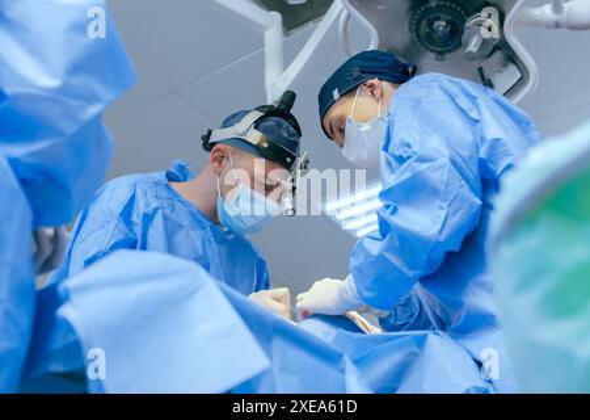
1. gripper aperture needed for the white latex glove near (329, 298)?
a) 0.5 feet
b) 0.8 feet
c) 0.3 feet
c
2. Check the length of the surgical mask near (365, 139).
a) 0.1 feet
b) 0.7 feet
c) 0.4 feet
d) 0.2 feet
b
3. Checking: how far is the white latex glove near (329, 298) from my camera right now?
a) 10.3 feet
b) 4.7 feet
a
4. The surgeon in blue scrub near (424, 198) or the surgical mask near (365, 139): which one is nearer the camera?
a) the surgical mask
b) the surgeon in blue scrub
b
